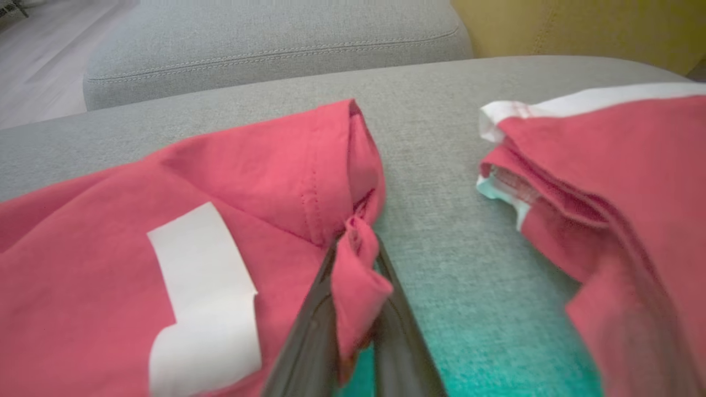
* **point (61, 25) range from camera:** 151.6 cm
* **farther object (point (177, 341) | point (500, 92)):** Point (500, 92)
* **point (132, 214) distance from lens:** 9.4 cm
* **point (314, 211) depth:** 9.2 cm
